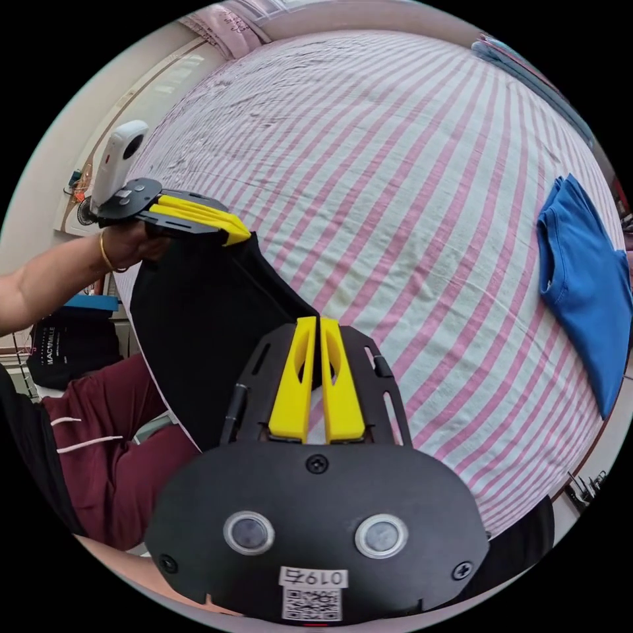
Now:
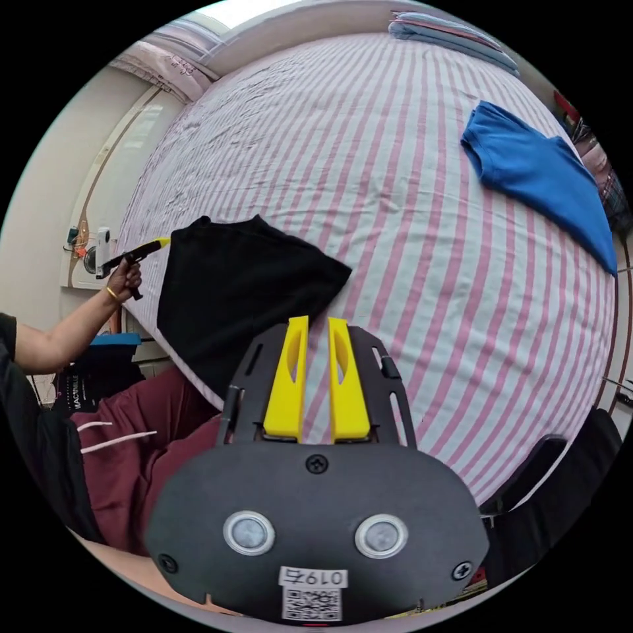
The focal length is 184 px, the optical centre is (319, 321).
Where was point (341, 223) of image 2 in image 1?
[350, 288]
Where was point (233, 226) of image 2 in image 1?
[214, 237]
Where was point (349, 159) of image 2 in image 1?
[391, 189]
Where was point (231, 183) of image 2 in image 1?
[232, 168]
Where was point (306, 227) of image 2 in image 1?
[302, 276]
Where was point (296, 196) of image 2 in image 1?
[302, 220]
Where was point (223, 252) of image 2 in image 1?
[200, 265]
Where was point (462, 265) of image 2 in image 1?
[471, 399]
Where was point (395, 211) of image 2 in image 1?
[426, 299]
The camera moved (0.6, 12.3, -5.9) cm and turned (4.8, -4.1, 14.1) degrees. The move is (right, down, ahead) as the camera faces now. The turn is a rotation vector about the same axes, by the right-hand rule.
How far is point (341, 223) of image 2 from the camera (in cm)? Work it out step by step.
Same point in image 1: (350, 288)
Lens distortion: too large to triangulate
Depth ≈ 26.0 cm
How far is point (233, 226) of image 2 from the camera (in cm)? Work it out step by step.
Same point in image 1: (214, 237)
Lens distortion: too large to triangulate
Depth ≈ 33.6 cm
